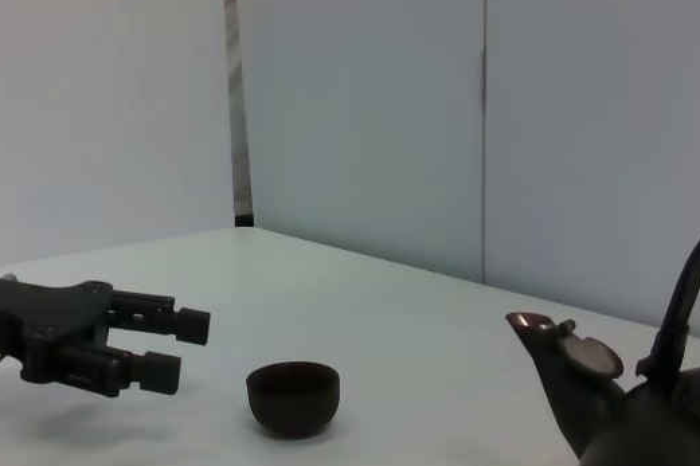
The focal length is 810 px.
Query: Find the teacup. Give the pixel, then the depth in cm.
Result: column 293, row 396, 42 centimeters
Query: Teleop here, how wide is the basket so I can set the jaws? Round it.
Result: I can't see the basket here.
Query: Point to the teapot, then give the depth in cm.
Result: column 640, row 465, 25 centimeters
